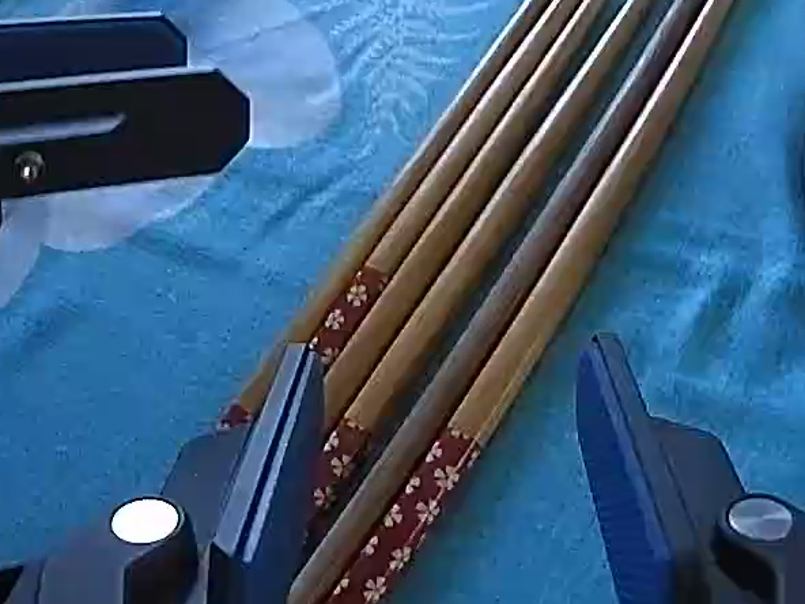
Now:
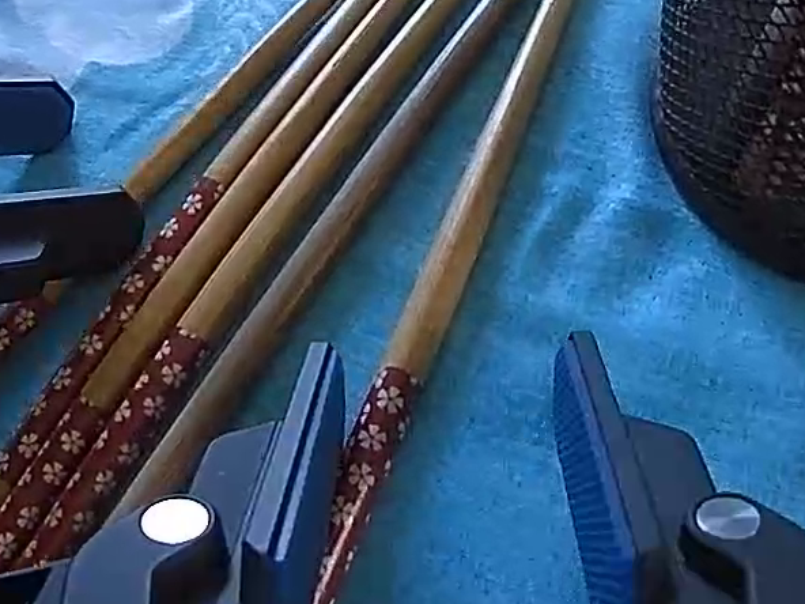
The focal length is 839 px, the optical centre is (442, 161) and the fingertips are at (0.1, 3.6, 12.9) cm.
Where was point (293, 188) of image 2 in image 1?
[452, 274]
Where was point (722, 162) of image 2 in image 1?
out of view
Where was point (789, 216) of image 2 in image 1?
out of view
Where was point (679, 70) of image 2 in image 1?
out of view
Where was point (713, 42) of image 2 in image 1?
out of view
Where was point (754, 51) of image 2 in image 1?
out of view
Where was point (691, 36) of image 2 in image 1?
out of view
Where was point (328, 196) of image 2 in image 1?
[488, 281]
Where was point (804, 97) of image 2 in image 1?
out of view
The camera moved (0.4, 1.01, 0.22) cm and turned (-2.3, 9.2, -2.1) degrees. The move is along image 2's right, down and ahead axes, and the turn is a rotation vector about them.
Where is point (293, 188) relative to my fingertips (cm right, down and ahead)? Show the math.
Same point in image 1: (452, 274)
Lens distortion: small
With the camera's turn undone = (452, 274) rotated by (2.3, -9.2, 2.1) degrees = (313, 239)
Disparity in y = 239 - 188 = 51 px
Pixels from centre = 239 - 161 = 78 px
Depth = (focal length * move down - pixels from centre * move ahead) / disparity = (839 * 1.01 - 78 * 0.22) / 51 = (847.39 - 17.16) / 51 = 830.23 / 51 = 16.3 cm
Right of the camera = (x - centre x) * depth / focal length = (293 - 442) * 16.3 / 839 = -2.9 cm
Down from the camera = (y - centre y) * depth / focal length = (188 - 161) * 16.3 / 839 = 0.5 cm
From the fingertips = (right, down, depth) - fingertips = (-2.9, 0.5, 16.3) - (0.1, 3.6, 12.9) = (-3.0, -3.1, 3.4) cm
Between the fingers? no
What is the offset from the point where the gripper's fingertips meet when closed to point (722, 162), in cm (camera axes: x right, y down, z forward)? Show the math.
Same point in image 1: out of view, so can't triangulate
Estimated depth: about 13.5 cm
Right of the camera: about 4.7 cm
Down from the camera: about 0.0 cm
From the fingertips = (right, down, depth) - fingertips = (4.7, 0.0, 13.5) - (0.1, 3.6, 12.9) = (4.6, -3.6, 0.6) cm
Between the fingers? no
